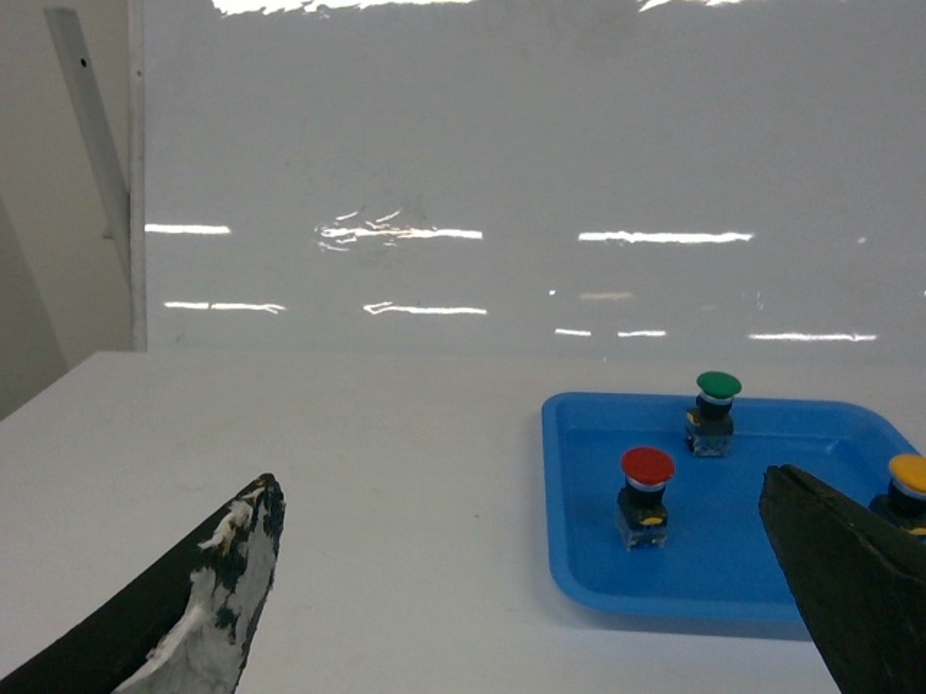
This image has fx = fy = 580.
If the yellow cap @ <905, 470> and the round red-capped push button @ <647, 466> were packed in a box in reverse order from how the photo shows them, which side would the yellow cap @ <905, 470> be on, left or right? left
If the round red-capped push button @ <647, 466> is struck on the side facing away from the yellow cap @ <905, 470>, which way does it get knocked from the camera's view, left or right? right
